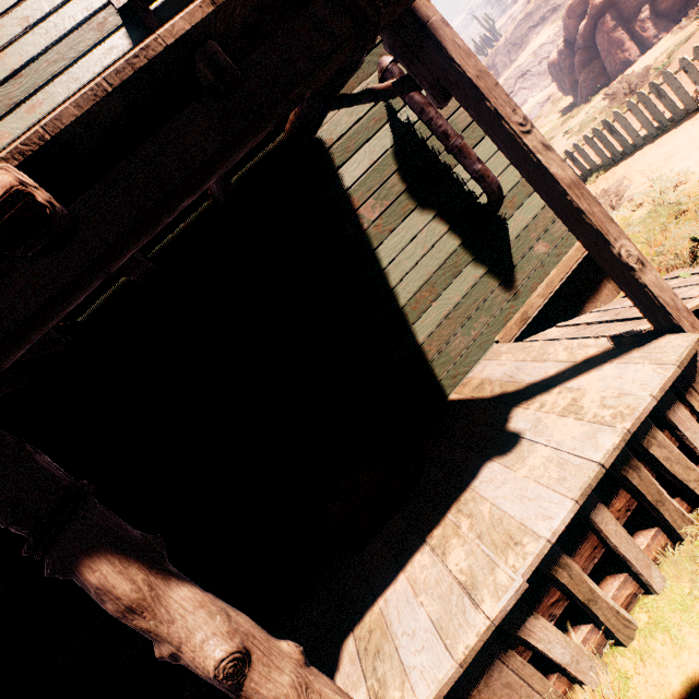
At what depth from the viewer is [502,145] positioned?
208 centimetres

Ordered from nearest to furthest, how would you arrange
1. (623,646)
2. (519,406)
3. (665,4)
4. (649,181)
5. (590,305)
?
(623,646) < (519,406) < (590,305) < (649,181) < (665,4)

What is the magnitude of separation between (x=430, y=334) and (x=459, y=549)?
7.15 feet

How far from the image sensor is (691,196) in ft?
16.0

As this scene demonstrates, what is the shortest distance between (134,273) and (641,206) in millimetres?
7328

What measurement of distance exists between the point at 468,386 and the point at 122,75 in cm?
350

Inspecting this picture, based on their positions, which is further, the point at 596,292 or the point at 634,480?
the point at 596,292

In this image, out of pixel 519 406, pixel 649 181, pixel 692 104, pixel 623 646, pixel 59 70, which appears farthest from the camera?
pixel 692 104

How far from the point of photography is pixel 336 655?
2318mm

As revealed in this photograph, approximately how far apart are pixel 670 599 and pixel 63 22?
637 centimetres

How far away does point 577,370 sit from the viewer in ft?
8.54

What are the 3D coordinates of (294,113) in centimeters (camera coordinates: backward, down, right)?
(-305, -206, -48)

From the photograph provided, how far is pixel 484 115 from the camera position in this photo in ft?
6.61

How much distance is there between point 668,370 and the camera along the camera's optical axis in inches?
79.4

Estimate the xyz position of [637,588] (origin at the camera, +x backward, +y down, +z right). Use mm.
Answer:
(-2070, 1414, 1705)

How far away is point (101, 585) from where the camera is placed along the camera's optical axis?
151cm

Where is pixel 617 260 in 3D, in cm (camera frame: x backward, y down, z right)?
(-212, -54, 163)

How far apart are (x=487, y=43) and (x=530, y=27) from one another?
15422 mm

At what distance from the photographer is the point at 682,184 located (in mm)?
5250

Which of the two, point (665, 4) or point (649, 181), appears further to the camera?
point (665, 4)

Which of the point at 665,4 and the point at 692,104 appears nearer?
the point at 692,104

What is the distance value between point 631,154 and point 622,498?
9621mm

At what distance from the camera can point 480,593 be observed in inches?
73.9
